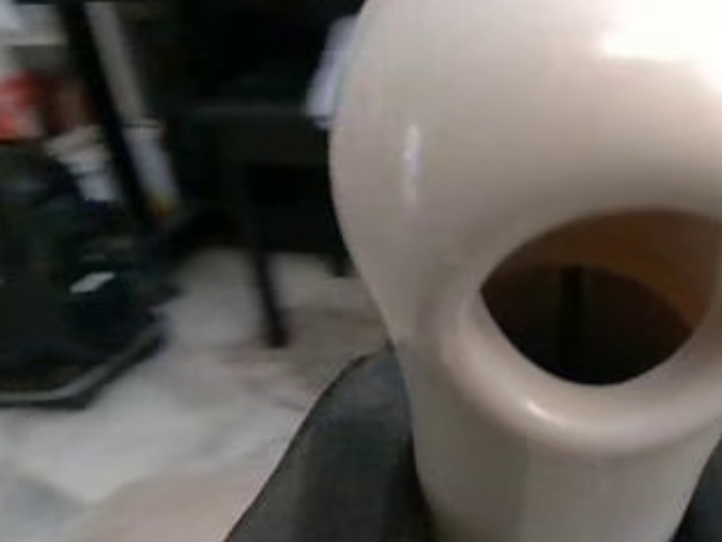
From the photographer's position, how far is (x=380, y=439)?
0.075 meters

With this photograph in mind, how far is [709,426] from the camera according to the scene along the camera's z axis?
58 mm

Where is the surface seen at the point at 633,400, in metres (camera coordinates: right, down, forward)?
(0.017, 0.008, 0.058)

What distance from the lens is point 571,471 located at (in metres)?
0.059

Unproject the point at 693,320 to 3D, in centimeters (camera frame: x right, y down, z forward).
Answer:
(2.2, 0.3, 6.0)

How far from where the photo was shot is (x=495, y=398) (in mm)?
57

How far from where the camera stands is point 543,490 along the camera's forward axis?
6.1 cm

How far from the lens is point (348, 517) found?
6.7cm

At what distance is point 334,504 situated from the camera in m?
0.068

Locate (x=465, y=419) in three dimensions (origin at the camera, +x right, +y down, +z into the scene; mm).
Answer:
(7, 9, 59)

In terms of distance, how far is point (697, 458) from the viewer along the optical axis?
6.0 centimetres

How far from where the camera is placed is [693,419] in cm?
5.7
